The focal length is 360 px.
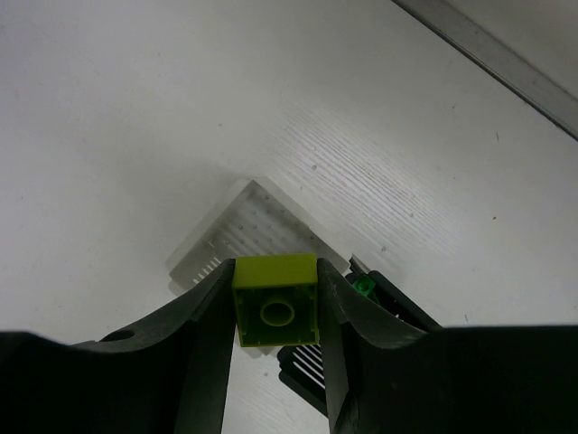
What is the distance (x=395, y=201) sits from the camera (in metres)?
0.30

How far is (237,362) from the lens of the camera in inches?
12.55

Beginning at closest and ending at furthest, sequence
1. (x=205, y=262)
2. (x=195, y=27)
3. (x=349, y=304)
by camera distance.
(x=349, y=304)
(x=205, y=262)
(x=195, y=27)

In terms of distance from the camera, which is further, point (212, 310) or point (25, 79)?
point (25, 79)

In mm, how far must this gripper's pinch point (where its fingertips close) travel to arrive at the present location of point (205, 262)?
71

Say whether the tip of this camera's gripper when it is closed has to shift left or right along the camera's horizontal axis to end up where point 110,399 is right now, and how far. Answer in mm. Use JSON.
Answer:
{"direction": "left", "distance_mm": 20}

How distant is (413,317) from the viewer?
20.6 centimetres

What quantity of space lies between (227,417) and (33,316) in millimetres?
194

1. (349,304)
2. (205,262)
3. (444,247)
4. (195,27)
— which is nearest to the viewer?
(349,304)

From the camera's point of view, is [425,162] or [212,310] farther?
[425,162]

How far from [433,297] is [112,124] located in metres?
0.31

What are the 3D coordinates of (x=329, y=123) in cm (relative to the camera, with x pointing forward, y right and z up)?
(29.7, 3.2, 8.0)

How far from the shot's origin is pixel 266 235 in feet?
0.66

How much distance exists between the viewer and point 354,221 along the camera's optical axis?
1.004ft

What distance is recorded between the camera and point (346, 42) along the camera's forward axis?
0.29m

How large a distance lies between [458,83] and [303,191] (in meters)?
0.16

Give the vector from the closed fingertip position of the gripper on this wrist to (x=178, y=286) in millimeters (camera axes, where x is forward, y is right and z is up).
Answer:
(56, -59, -19)

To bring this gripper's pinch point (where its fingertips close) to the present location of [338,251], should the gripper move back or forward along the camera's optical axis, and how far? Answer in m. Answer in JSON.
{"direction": "forward", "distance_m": 0.054}

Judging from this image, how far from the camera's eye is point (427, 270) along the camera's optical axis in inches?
12.25

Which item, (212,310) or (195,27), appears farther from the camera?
(195,27)

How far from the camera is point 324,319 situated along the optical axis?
4.25 inches

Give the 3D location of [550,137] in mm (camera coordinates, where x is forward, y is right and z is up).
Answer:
(300, 221, 70)

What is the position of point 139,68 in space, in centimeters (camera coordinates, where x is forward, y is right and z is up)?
(29.1, -12.5, 12.5)

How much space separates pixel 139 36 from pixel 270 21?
4.24 inches

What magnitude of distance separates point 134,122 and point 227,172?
0.09 metres

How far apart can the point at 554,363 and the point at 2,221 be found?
38.5 centimetres

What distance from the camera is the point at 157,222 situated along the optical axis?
12.01 inches
